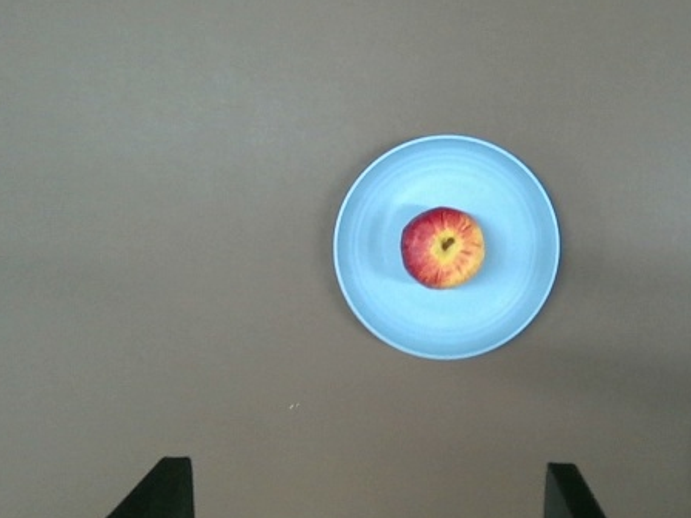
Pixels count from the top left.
Depth-wise, which is further back, the apple at (441,247) or the blue plate at (372,258)?
Answer:
blue plate
What depth does the camera see point (486,463) at (centimetres)? Round it.
Answer:
57
Along the viewing direction, how far away is point (272,387) (centimetres)? Round it.
Answer:
59
Distance from camera to point (34,0): does it exceed 120 centimeters? True or false?
Answer:
False.
How far are the apple at (441,247) and point (34,0) from each other (centimetres)? Round it.
Answer:
44
I'd like the distance from the camera to point (557,413). Answer in centimetres. Round it.
Answer:
55
Can you tell how far point (316,25) is from the camera (centimetres)? Round it.
Answer:
54
